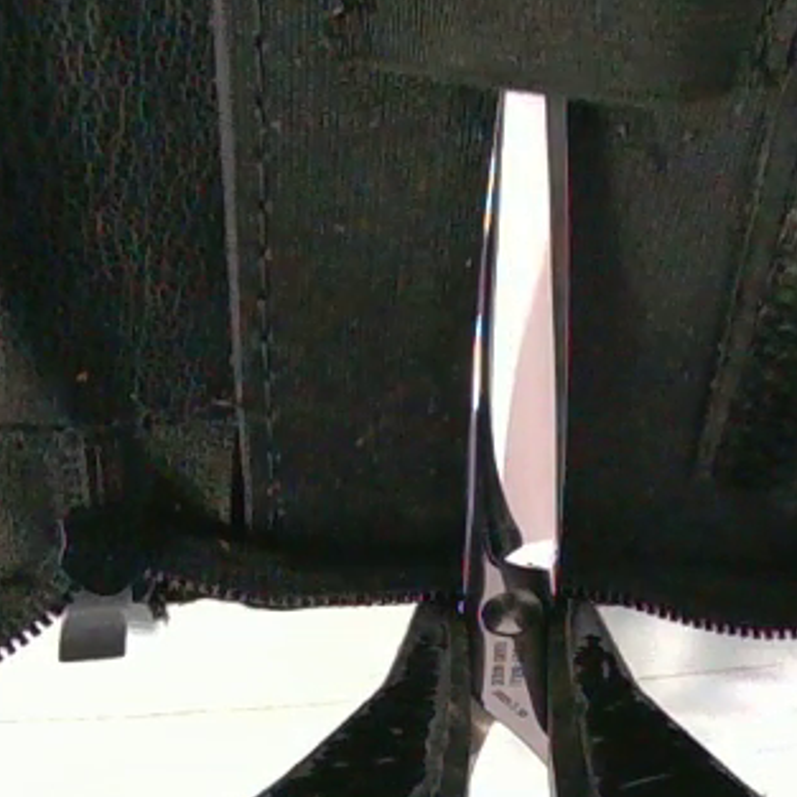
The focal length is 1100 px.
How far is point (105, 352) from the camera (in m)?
0.111
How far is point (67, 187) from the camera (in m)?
0.098
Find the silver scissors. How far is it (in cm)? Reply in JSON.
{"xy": [515, 477], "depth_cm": 12.8}
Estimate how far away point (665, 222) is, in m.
0.114
